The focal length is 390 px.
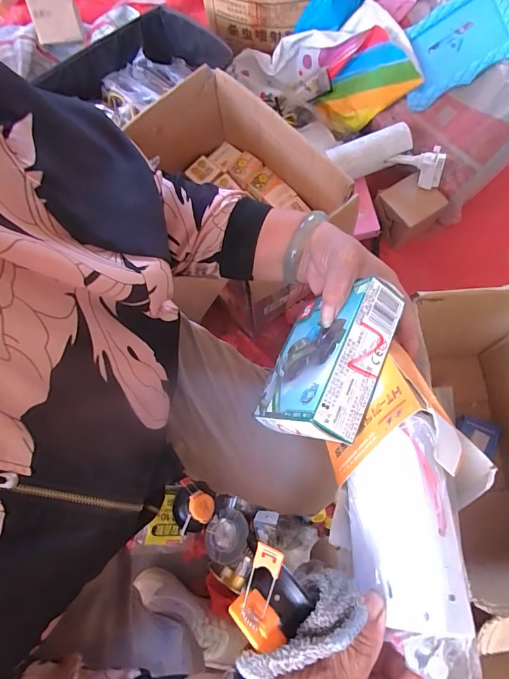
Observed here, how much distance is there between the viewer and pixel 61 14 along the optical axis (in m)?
0.934

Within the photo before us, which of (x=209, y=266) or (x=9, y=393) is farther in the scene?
(x=209, y=266)

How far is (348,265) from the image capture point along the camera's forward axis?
0.314m

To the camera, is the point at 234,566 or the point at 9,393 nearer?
the point at 9,393

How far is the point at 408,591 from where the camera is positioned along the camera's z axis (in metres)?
0.217

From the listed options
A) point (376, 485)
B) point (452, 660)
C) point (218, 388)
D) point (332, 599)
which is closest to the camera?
point (452, 660)

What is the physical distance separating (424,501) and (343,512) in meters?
0.067

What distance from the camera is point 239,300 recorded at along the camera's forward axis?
2.229 ft

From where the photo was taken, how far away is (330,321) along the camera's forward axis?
1.023ft

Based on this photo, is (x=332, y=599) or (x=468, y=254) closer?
(x=332, y=599)

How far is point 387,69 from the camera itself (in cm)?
84.4

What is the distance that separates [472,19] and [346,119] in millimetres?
290

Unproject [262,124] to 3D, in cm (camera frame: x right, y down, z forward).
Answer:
(1.3, -35.7, 65.0)

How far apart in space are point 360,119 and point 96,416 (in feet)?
2.995

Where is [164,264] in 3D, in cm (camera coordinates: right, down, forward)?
(-6.3, -5.2, 27.1)

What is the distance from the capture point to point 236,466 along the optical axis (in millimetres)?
377

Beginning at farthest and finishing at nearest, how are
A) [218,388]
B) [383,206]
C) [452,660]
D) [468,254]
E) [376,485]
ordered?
[468,254], [383,206], [218,388], [376,485], [452,660]

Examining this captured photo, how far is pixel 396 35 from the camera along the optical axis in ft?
2.716

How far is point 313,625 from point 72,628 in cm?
24.1

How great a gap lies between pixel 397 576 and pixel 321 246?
250mm

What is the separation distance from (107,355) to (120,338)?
0.063 ft

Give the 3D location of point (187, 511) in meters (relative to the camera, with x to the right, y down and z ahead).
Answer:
(-0.129, 0.332, 0.738)

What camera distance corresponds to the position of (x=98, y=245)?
0.244m
